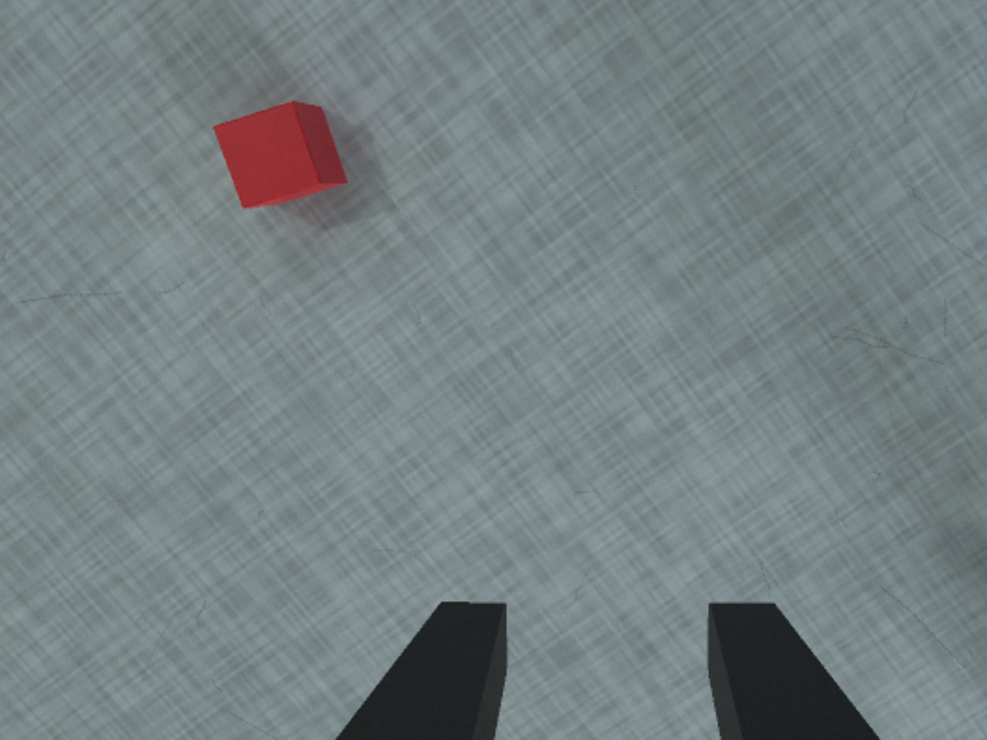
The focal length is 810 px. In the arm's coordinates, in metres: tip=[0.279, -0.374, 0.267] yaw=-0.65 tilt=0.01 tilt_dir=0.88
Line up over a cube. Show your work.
Cube: at (281, 154)
Spot straight below the gripper: (606, 317)
Offset right in the image ≈ -0.101 m
Offset up in the image ≈ 0.057 m
Image right, in the arm's axes = (cos(yaw), sin(yaw)) = (cos(-0.65), sin(-0.65)) = (0.796, -0.605)
Image up, in the arm's axes = (-sin(yaw), cos(yaw)) = (0.605, 0.796)
Move = offset right × image right + offset up × image up = -0.101 × (0.796, -0.605) + 0.057 × (0.605, 0.796) = (-0.046, 0.106) m
New position = tip + move = (0.279, -0.374) + (-0.046, 0.106) = (0.233, -0.268) m
Distance to move = √((-0.046)² + 0.106²) = 0.116 m
Lined up already (within 0.02 m)? 0.116 ≥ 0.02, so no
